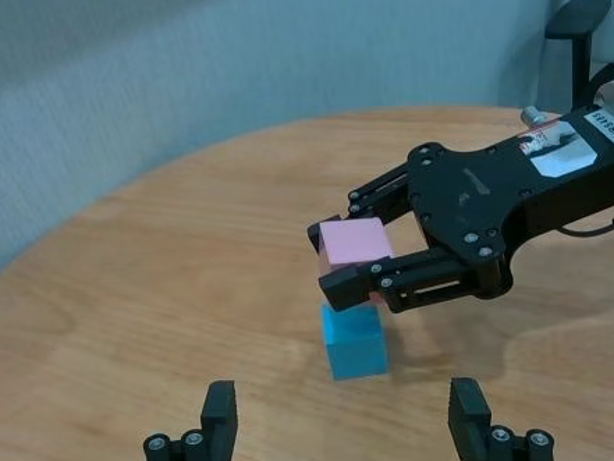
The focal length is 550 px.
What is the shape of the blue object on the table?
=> The blue object is shaped like a cube.
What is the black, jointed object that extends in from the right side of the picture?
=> It is a robotic arm with a gripper.
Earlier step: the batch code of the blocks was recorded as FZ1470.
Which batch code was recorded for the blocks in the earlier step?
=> The recorded batch code was FZ1470.
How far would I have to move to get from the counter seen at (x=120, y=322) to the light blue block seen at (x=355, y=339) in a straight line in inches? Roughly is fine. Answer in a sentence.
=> The straight-line distance between the counter seen at (x=120, y=322) and the light blue block seen at (x=355, y=339) is 7 inches.
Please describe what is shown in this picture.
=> A black robotic gripper holds a pink block at a blue block on a wooden table, while the fingers of another gripper appear at the bottom edge.
